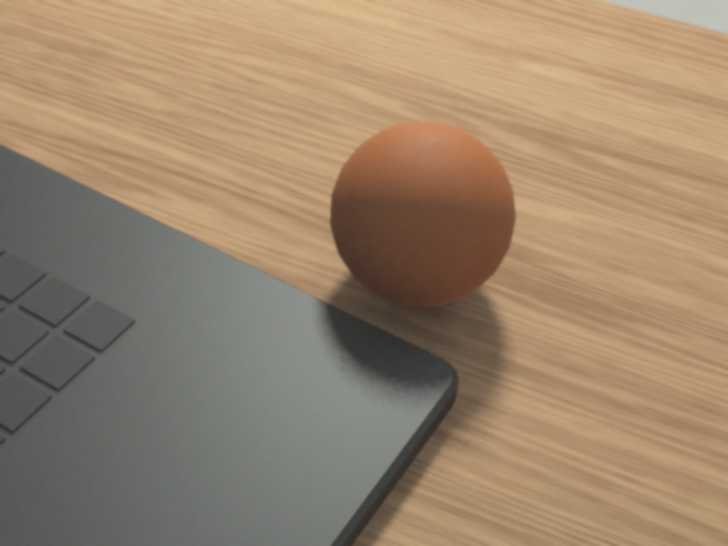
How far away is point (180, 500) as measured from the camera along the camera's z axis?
0.301 metres

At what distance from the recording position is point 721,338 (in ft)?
1.232

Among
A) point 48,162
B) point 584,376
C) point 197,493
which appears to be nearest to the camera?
point 197,493

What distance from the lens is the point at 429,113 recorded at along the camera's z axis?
1.515 ft

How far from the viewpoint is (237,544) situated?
0.292m

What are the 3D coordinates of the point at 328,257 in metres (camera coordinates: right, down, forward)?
(-0.013, -0.005, 0.393)

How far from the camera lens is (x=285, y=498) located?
0.996ft

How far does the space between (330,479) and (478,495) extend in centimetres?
4.6

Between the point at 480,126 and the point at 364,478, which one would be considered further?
the point at 480,126

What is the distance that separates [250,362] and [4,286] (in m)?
0.088

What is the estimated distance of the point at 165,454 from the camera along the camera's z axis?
0.312 m

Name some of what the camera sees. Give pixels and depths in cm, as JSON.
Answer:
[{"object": "ball", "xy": [422, 214], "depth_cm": 33.4}]

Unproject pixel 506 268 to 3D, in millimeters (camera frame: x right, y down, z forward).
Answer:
(52, -1, 394)

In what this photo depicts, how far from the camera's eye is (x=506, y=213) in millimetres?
349

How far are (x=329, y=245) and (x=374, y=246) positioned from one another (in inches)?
2.32

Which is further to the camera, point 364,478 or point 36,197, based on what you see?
point 36,197

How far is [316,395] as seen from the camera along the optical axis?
1.086 ft

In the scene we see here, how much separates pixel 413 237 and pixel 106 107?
0.584 ft
